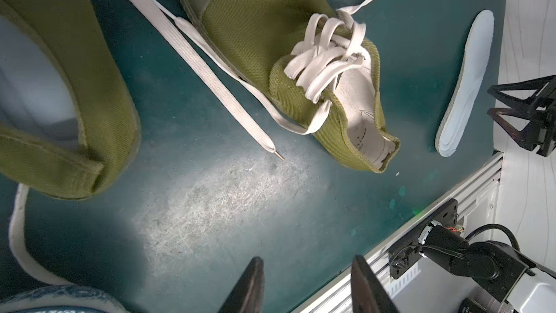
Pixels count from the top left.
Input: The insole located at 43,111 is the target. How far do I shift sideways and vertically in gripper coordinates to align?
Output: Left 6.4in; up 1.6in
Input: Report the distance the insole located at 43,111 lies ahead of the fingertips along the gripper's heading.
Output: 2.8in
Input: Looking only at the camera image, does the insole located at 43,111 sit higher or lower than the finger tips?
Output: Higher
